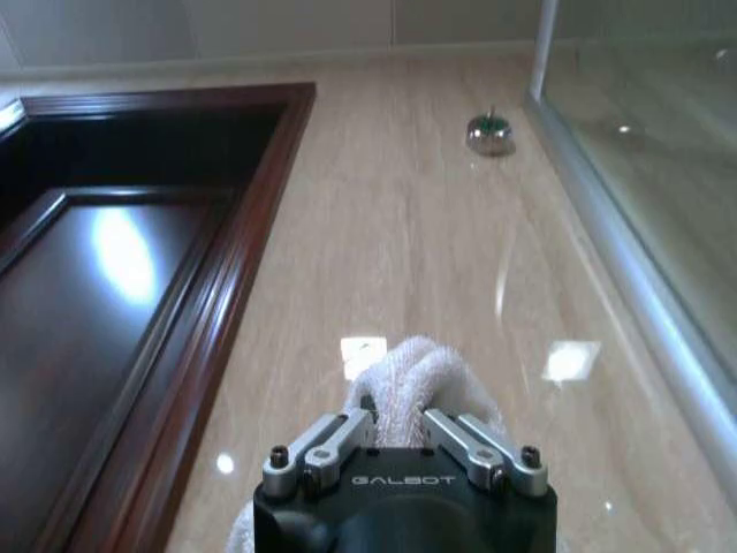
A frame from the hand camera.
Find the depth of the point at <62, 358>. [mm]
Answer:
I'd estimate 654 millimetres.
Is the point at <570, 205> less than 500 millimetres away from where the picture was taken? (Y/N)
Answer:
N
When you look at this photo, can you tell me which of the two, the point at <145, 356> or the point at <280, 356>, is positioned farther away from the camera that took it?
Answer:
The point at <145, 356> is further away.
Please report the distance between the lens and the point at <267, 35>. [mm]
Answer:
Close to 1195 millimetres.
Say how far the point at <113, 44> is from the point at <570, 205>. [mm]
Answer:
Approximately 1424 millimetres.
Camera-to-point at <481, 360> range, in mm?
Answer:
Approximately 475 millimetres.
